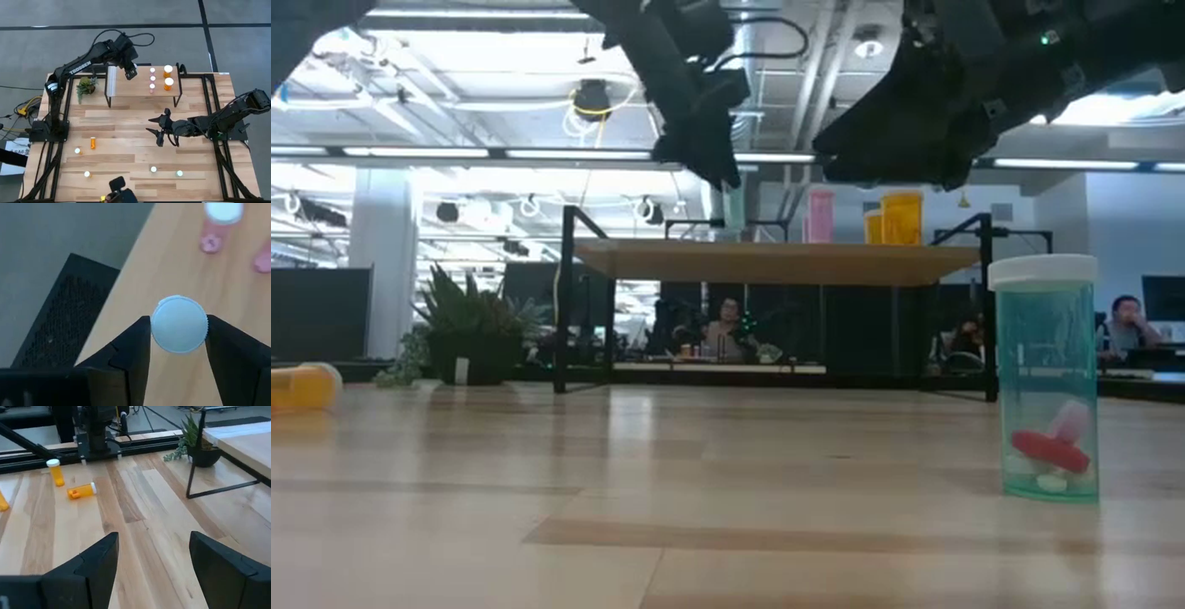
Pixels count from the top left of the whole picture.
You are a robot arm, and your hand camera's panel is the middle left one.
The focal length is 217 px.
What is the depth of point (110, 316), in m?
0.199
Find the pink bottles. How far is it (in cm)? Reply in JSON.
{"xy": [219, 220], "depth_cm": 15.6}
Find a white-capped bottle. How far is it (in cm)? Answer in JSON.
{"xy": [179, 324], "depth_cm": 9.7}
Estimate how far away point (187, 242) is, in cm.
21.6
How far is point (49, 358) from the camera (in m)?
0.592
